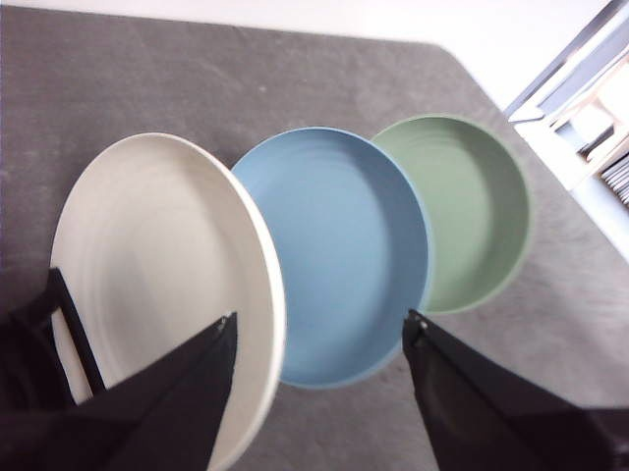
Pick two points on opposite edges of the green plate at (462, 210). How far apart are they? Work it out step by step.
True span ≈ 18.5 cm
Edge pixels: (436, 116), (487, 296)
Span in pixels = √((487 − 436)² + (296 − 116)²) = 187 px
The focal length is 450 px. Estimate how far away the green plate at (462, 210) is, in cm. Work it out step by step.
Distance = focal length × true span ÷ span in pixels = 450 × 18.5 ÷ 187 = 44.5 cm
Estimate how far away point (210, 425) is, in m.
0.11
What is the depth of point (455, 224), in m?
0.46
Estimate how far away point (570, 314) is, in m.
0.65
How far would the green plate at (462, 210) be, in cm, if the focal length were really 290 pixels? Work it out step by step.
Distance = focal length × true span ÷ span in pixels = 290 × 18.5 ÷ 187 = 28.7 cm
